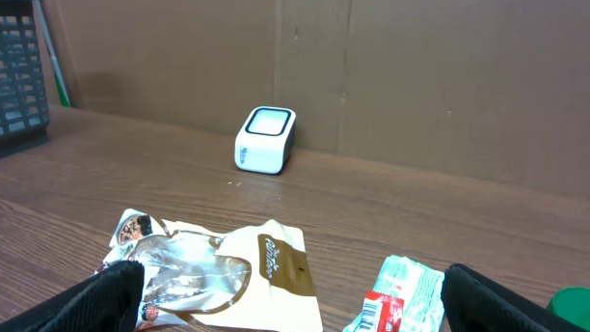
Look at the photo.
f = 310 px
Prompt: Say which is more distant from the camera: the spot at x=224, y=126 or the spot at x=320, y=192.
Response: The spot at x=224, y=126, it's more distant.

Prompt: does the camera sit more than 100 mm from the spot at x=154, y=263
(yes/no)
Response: Yes.

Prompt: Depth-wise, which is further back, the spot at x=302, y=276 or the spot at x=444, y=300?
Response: The more distant is the spot at x=302, y=276.

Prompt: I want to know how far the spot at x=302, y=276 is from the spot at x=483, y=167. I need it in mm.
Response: ~426 mm

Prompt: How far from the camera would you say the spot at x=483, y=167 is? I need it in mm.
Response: It's roughly 568 mm from the lens.

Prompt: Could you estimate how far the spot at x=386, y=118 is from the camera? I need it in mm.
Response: It's about 600 mm away.

